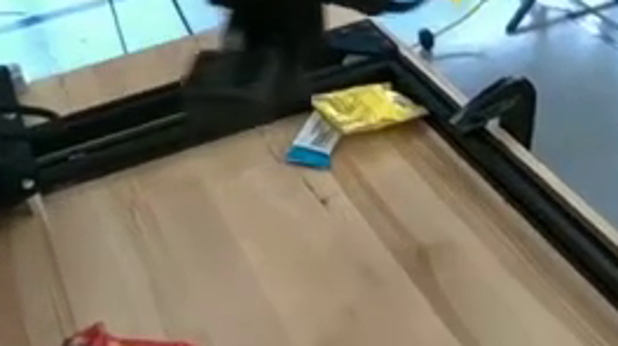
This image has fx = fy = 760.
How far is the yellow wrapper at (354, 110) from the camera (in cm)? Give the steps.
Actual span ≈ 7.1 cm
Endpoints: (324, 117), (409, 100)
Span in pixels = sqrt((409 - 324)^2 + (117 - 100)^2) = 87 px
Depth = focal length * actual span / span in pixels = 760 * 7.1 / 87 = 62.0 cm
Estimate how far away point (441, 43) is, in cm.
237.2
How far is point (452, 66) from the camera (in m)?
2.266
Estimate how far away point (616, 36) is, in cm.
227.9
